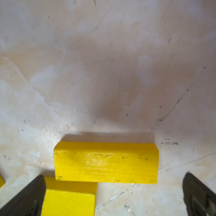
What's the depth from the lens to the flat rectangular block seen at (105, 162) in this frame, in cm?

Depth: 12 centimetres.

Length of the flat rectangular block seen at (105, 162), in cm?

I'd say 9 centimetres.

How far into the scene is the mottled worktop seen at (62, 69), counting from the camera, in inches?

It's about 5 inches away.

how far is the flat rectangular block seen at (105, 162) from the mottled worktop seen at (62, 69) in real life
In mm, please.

~85 millimetres

